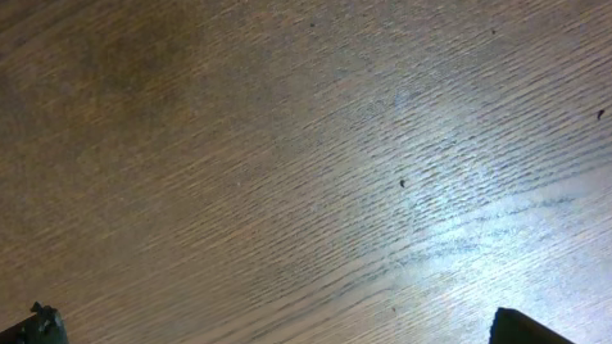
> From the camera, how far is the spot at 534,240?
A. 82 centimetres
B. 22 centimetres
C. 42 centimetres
B
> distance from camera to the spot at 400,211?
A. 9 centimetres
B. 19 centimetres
B
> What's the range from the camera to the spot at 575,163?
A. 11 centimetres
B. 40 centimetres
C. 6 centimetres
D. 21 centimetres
D
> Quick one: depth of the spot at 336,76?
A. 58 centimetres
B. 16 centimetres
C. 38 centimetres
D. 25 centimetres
B
